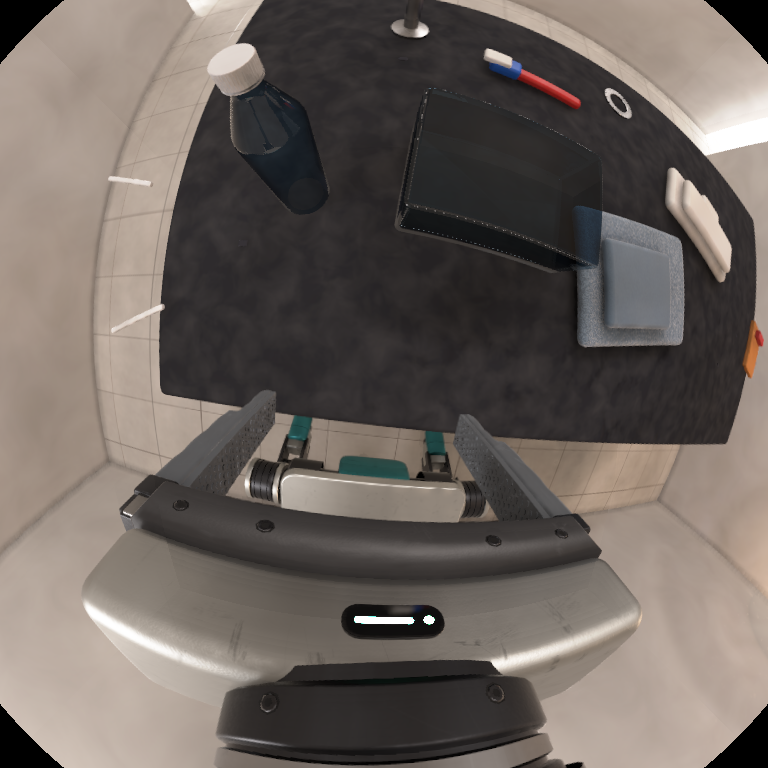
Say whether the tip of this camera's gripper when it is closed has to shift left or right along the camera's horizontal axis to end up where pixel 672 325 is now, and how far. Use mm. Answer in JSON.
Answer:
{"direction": "right", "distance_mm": 607}

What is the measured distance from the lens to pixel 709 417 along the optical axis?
0.526 meters

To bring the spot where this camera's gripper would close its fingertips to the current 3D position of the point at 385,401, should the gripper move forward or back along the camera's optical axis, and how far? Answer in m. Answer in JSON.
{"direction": "forward", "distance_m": 0.235}

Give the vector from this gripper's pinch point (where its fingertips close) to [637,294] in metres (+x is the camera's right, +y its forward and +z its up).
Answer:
(0.442, 0.162, 0.177)

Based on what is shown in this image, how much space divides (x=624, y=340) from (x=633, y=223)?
0.729ft

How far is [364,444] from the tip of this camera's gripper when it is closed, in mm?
1096

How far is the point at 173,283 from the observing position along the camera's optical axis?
37.2cm

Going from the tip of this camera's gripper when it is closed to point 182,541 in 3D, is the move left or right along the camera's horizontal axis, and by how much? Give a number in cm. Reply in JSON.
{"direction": "left", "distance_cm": 3.5}

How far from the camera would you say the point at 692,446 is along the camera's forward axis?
1364 mm

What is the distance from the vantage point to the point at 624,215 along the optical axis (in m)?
0.379

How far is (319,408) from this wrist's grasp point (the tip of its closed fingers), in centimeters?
24.6

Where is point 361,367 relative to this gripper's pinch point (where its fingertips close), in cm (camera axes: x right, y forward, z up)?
(-2.0, 21.9, 4.8)

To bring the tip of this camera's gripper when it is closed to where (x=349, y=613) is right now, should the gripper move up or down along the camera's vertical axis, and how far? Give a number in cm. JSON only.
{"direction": "down", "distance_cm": 1.7}

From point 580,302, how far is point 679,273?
0.319 metres

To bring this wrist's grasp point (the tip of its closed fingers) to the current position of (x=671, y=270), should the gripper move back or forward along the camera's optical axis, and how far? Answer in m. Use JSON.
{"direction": "forward", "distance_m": 0.174}

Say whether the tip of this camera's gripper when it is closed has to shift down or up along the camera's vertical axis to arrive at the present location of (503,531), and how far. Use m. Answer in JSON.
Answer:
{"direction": "down", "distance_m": 0.017}

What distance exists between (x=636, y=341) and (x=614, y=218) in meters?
0.225

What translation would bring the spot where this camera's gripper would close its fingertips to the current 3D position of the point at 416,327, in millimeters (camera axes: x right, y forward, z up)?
(57, 210, 104)

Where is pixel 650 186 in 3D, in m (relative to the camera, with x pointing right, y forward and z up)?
(0.569, 0.360, 0.422)

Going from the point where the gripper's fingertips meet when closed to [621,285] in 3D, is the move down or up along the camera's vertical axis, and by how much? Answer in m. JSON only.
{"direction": "up", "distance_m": 0.184}
